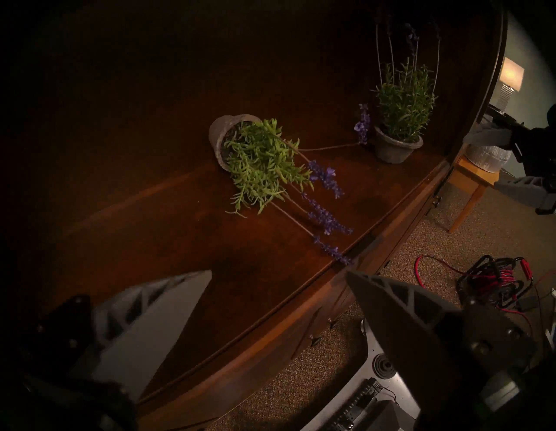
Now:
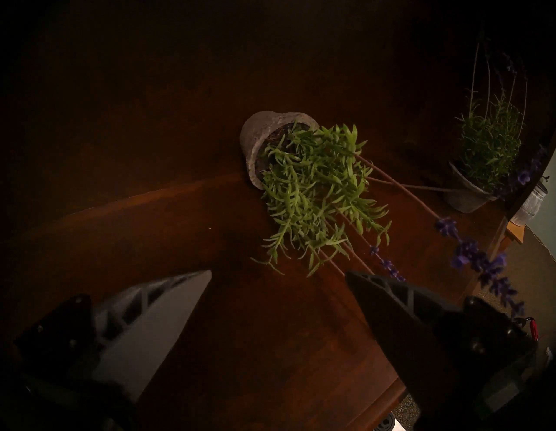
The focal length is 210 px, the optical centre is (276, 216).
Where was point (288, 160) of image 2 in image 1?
[240, 147]
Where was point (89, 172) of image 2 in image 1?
[111, 178]
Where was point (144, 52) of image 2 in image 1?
[135, 94]
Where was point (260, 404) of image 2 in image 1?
[238, 286]
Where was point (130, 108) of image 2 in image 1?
[133, 131]
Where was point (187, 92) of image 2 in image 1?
[167, 114]
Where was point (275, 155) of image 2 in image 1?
[232, 145]
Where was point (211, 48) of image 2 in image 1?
[177, 82]
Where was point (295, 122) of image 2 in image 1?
[242, 121]
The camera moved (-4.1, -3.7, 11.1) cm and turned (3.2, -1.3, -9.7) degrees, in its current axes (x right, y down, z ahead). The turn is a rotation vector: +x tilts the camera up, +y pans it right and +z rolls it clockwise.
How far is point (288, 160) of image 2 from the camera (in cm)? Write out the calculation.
Match in image 1: (240, 147)
Lens distortion: small
With the camera's turn undone = (240, 147) rotated by (-3.2, 1.3, 9.7) degrees = (256, 155)
Disparity in x = 256 − 288 = -32 px
Pixels from centre = 256 − 276 = -20 px
Depth = (focal length × move right − pixels from centre × move ahead) ÷ disparity = (210 × (-4.1) − (-20) × 11.1) ÷ (-32) = (-861 − (-222)) ÷ (-32) = -639 ÷ (-32) = 20.0 cm
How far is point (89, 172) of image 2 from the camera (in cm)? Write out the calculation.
Match in image 1: (111, 178)
Lens distortion: too large to triangulate
Depth ≈ 18.4 cm
